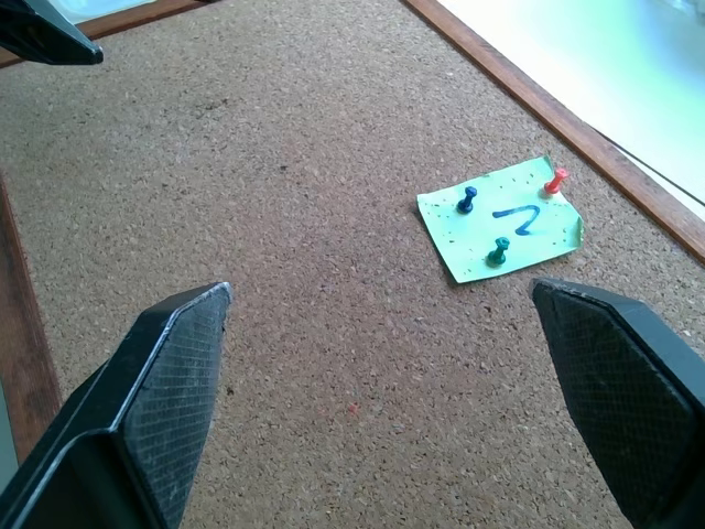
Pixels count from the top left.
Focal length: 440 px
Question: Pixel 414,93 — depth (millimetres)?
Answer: 252 millimetres.

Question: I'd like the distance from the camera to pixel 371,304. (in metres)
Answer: Approximately 0.186 metres.

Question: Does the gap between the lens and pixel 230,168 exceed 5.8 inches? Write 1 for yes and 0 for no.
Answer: 1

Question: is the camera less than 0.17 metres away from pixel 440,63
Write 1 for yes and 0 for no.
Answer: 0

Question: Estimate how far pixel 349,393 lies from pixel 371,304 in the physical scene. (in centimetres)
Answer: Looks like 3.9 centimetres.

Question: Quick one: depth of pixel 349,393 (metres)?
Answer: I'd say 0.168 metres.

